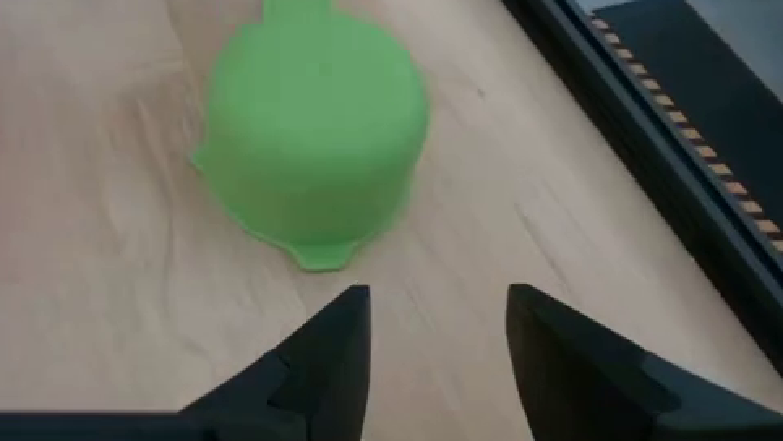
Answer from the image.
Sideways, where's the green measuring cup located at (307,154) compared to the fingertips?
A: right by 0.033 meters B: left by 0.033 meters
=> B: left by 0.033 meters
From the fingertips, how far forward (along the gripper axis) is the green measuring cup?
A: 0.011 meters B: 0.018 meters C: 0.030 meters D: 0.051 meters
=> D: 0.051 meters
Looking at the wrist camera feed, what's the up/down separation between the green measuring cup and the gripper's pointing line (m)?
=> Up by 0.019 meters
